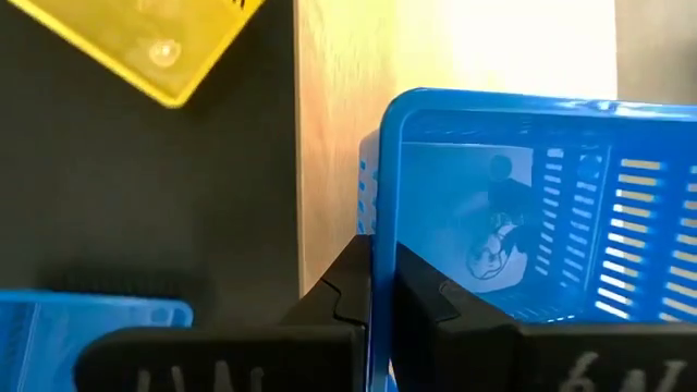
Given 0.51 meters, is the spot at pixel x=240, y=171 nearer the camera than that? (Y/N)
Y

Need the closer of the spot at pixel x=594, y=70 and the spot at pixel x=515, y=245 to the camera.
spot at pixel x=515, y=245

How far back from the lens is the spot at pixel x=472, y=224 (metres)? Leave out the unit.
0.172

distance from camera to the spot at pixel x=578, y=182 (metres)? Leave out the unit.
0.176

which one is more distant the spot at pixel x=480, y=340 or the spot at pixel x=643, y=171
spot at pixel x=643, y=171

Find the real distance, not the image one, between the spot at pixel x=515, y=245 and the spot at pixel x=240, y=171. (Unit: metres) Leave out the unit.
0.203

